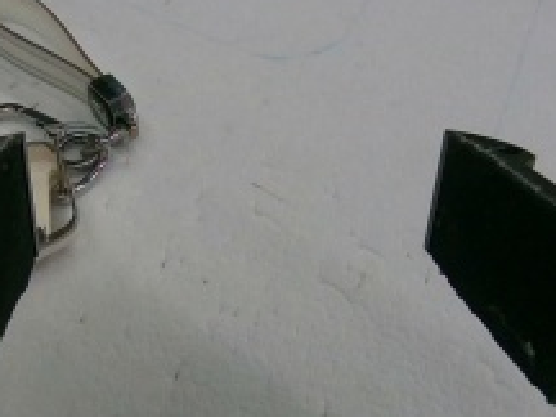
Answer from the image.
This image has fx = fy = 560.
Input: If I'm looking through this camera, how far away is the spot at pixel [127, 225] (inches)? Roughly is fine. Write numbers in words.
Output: Six inches.
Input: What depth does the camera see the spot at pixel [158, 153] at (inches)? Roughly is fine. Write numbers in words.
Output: Seven inches.
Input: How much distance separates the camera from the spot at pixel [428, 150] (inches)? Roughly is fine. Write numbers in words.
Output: Eight inches.
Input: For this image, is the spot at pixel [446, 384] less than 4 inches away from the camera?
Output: No.
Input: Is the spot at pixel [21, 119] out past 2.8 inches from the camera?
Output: Yes.
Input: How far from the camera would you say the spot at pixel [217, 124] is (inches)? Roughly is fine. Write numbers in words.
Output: Eight inches.
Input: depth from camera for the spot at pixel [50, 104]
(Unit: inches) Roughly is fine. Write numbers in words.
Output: Seven inches.
